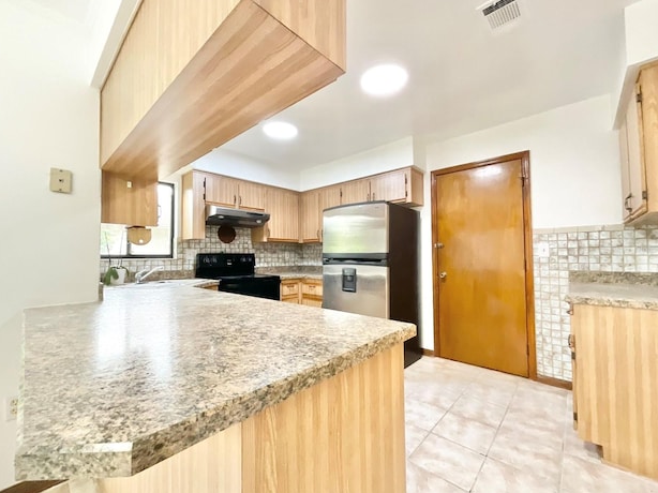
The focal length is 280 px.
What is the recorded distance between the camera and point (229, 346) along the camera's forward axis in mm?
630

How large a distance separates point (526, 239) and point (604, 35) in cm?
148

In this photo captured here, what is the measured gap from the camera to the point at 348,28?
1.53 m

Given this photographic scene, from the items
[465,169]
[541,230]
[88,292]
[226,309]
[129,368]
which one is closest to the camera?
[129,368]

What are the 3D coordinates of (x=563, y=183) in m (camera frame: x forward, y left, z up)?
(2.36, -2.00, 0.53)

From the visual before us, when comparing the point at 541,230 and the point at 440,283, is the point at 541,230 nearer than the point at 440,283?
Yes

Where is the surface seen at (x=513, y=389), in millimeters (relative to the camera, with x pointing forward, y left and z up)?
(2275, -1528, -1183)

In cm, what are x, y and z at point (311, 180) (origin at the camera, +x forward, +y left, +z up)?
(406, 25, 95)

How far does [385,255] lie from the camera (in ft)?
8.81

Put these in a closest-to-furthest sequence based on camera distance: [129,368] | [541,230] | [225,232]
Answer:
[129,368], [541,230], [225,232]

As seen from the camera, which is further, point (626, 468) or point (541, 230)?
point (541, 230)

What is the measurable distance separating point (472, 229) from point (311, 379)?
2798 mm

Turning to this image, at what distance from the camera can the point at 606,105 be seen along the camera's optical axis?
218cm

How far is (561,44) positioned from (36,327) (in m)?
2.79

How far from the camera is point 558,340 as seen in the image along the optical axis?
2324 mm

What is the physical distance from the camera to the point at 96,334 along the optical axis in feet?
2.48

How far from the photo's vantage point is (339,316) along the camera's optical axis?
93 centimetres

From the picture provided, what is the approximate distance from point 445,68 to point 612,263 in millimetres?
1920

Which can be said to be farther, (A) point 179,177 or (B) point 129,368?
(A) point 179,177

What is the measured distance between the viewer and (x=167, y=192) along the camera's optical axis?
10.4 ft

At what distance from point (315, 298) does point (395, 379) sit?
2.89m

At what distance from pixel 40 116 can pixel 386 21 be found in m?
1.72

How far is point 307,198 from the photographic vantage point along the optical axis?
13.5 ft
